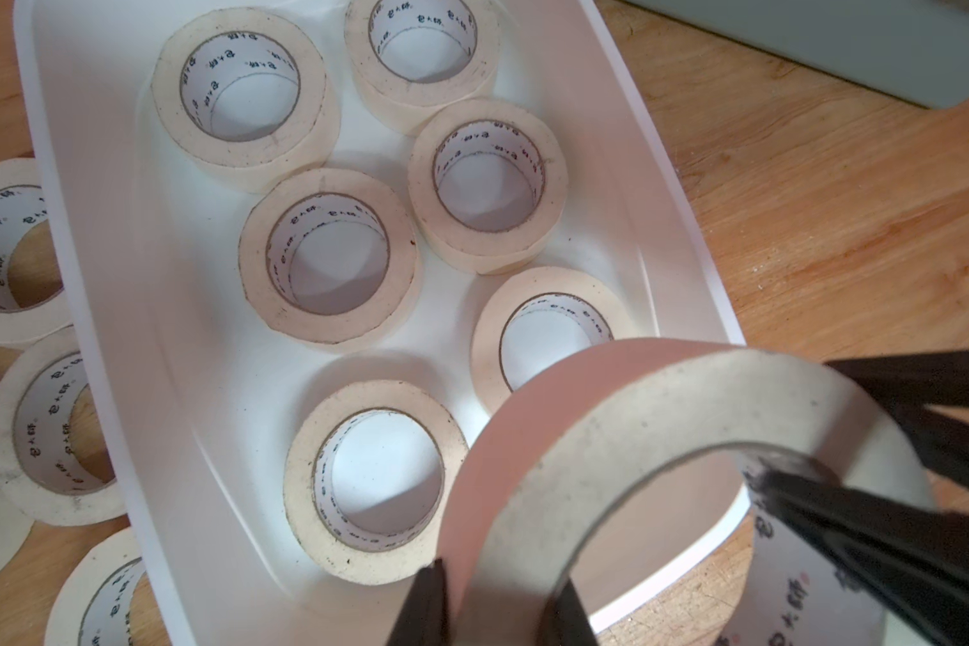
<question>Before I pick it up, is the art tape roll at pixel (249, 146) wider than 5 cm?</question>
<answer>yes</answer>
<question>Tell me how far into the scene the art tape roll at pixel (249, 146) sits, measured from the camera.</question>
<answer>From the lens, the art tape roll at pixel (249, 146) is about 29.2 cm away.</answer>
